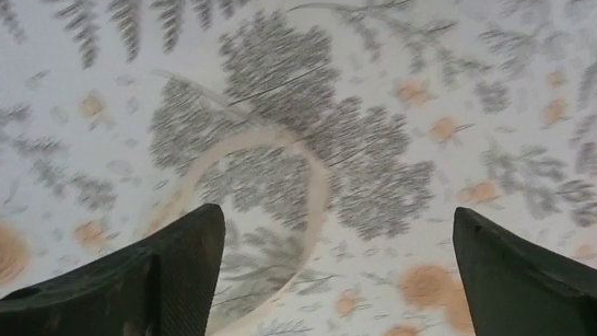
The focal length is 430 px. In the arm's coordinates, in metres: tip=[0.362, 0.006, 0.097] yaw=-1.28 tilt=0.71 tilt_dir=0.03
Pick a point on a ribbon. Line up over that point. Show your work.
Ribbon: pixel (319, 198)
Spot straight below the gripper: (304, 165)
Gap right in the picture ≈ 0.009 m
Gap up in the picture ≈ -0.019 m
Picture right, in the arm's axes = (cos(yaw), sin(yaw)) = (cos(-1.28), sin(-1.28)) = (0.287, -0.958)
Picture up, in the arm's axes = (-sin(yaw), cos(yaw)) = (0.958, 0.287)
Move = gap right × picture right + gap up × picture up = 0.009 × (0.287, -0.958) + (-0.019) × (0.958, 0.287) = (-0.016, -0.014) m
Goal = tip + move = (0.362, 0.006) + (-0.016, -0.014) = (0.346, -0.008) m
Distance to move = √((-0.016)² + (-0.014)²) = 0.021 m
Lined up already (within 0.02 m)? 0.021 ≥ 0.02, so no
